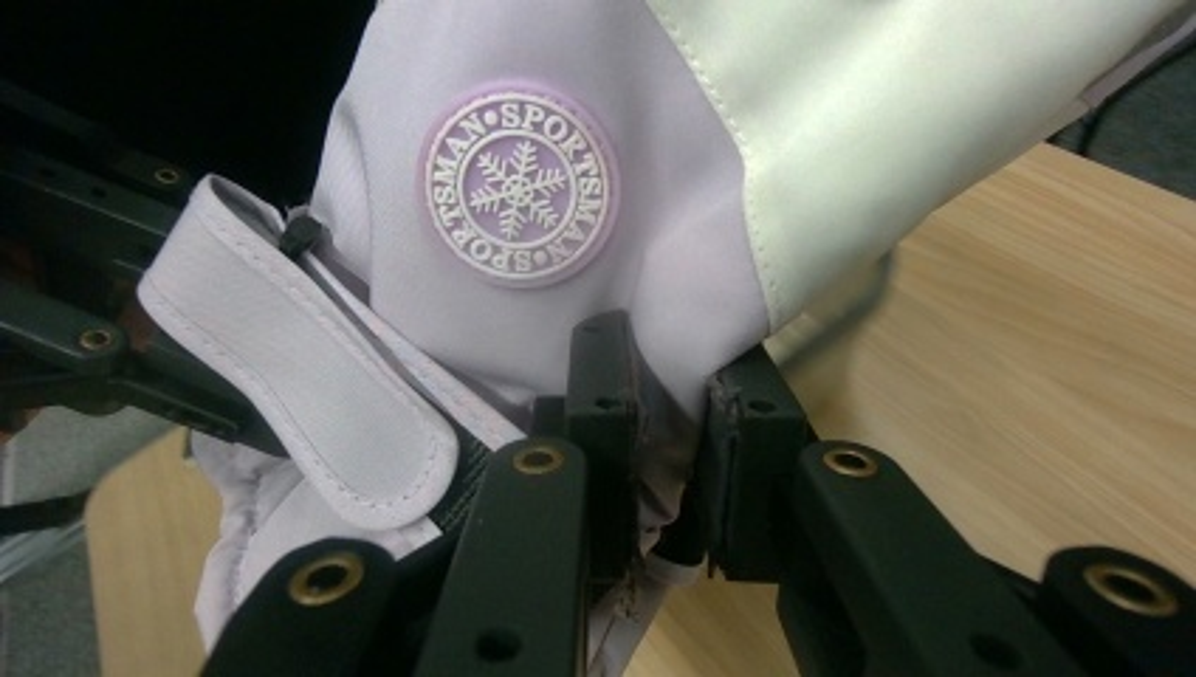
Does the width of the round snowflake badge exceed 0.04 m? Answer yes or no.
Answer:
no
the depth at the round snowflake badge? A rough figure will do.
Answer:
0.08 m
